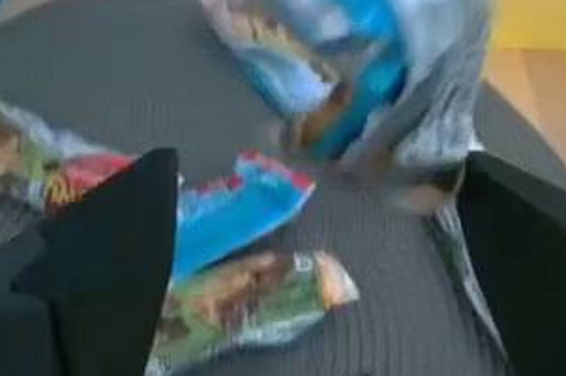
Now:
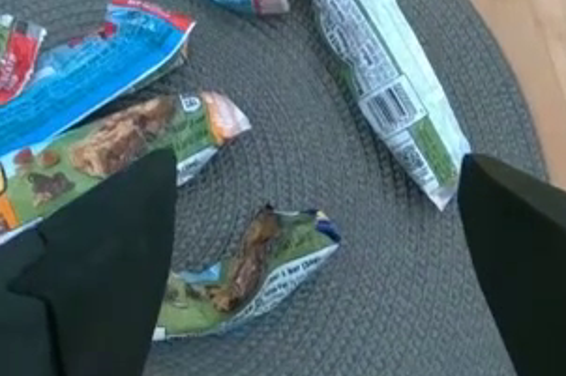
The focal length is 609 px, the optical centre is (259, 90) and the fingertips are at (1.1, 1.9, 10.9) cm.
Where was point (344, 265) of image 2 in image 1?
out of view
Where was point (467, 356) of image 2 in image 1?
out of view
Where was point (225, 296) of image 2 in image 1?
out of view
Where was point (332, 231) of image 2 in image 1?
out of view
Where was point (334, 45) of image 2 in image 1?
[444, 222]
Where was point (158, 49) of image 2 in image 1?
[278, 206]
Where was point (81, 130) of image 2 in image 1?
[202, 276]
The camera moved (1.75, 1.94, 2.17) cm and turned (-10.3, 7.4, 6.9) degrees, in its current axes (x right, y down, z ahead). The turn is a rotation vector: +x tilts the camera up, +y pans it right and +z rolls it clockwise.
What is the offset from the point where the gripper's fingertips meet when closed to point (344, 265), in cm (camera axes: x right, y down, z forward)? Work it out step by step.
Match in image 1: out of view, so can't triangulate
Estimated depth ≈ 24.1 cm
Right of the camera = (x - centre x) · depth / focal length = (344 - 259) · 24.1 / 609 = 3.4 cm
Down from the camera = (y - centre y) · depth / focal length = (265 - 90) · 24.1 / 609 = 6.9 cm
Offset = (right, down, depth) - fingertips = (3.4, 6.9, 24.1) - (1.1, 1.9, 10.9) = (2.3, 5.0, 13.2) cm
Between the fingers? no
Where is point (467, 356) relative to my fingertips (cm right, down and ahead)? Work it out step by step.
Match in image 1: out of view, so can't triangulate
Estimated depth ≈ 23.8 cm
Right of the camera = (x - centre x) · depth / focal length = (467 - 259) · 23.8 / 609 = 8.1 cm
Down from the camera = (y - centre y) · depth / focal length = (356 - 90) · 23.8 / 609 = 10.4 cm
Offset = (right, down, depth) - fingertips = (8.1, 10.4, 23.8) - (1.1, 1.9, 10.9) = (7.0, 8.5, 12.9) cm
Between the fingers? no
